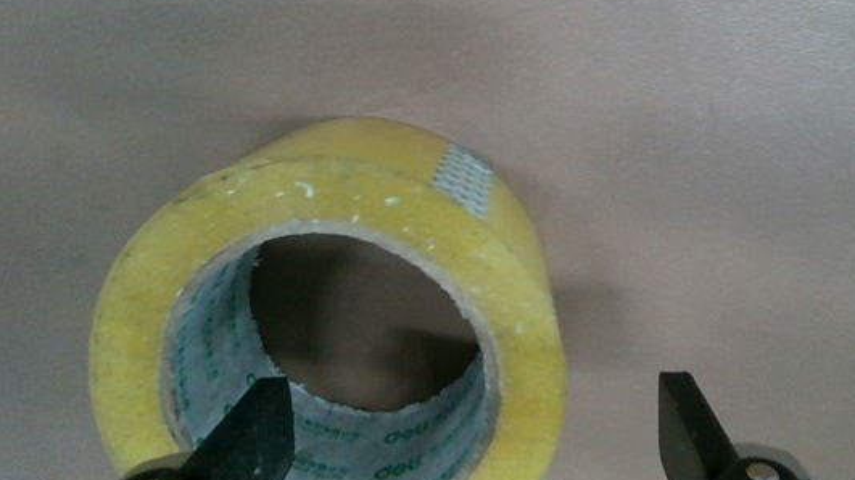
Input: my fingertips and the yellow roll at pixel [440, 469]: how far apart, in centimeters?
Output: About 2.2 centimeters straight-line.
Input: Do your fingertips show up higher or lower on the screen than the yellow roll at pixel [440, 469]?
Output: The fingertips are higher in the picture.
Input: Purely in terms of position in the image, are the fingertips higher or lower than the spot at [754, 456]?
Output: The fingertips are higher in the image.
